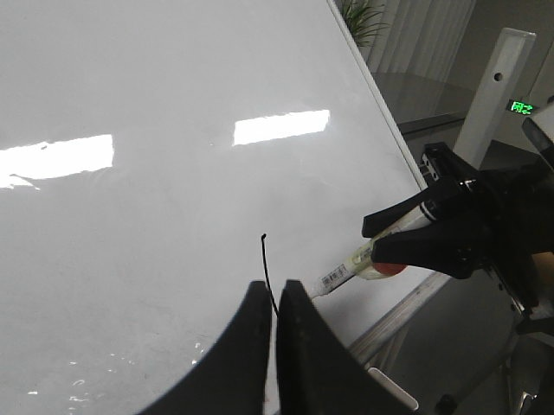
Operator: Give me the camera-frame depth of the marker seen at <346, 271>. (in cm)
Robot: Approximately 33.5 cm.
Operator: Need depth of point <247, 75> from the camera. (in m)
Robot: Approximately 0.424 m.
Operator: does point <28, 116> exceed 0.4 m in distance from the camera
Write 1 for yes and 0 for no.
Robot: 0
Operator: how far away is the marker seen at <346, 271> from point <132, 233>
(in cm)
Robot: Approximately 16.3 cm.
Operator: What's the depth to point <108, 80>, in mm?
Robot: Approximately 305 mm.
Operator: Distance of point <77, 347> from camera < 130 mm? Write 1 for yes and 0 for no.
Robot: 0
